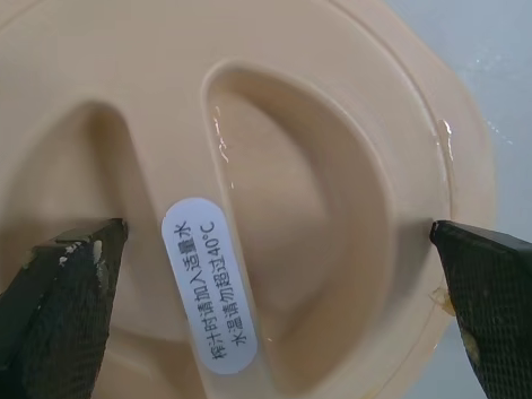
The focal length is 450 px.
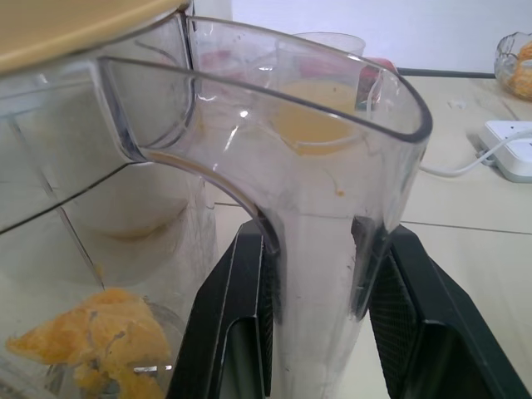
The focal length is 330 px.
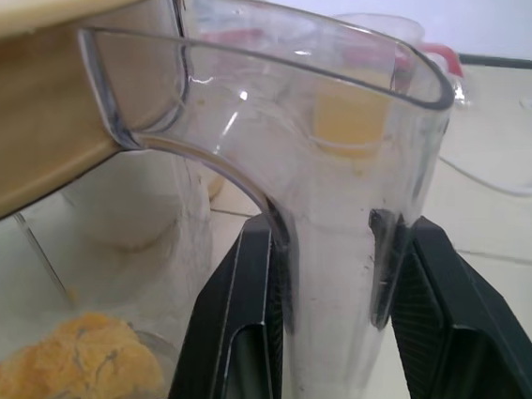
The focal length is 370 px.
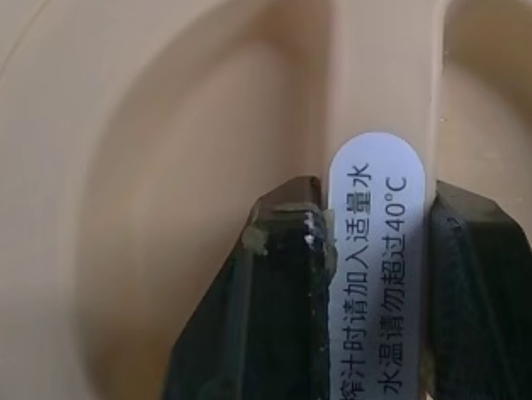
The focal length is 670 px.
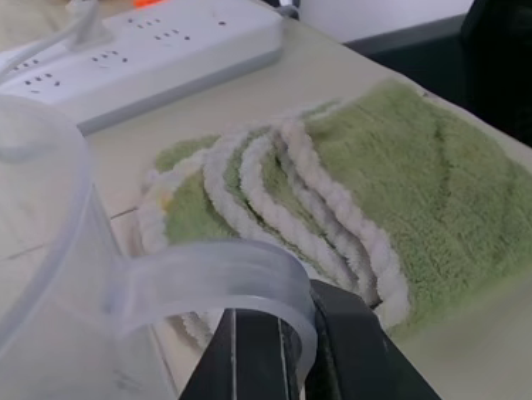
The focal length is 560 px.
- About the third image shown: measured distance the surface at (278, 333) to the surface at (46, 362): 10.9 centimeters
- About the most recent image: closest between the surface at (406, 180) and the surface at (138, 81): the surface at (406, 180)
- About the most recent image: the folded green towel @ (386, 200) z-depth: 22.9 centimeters
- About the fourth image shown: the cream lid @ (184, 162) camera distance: 11.3 centimeters
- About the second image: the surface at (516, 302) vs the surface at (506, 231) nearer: the surface at (516, 302)
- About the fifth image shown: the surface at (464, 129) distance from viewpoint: 25.6 centimeters
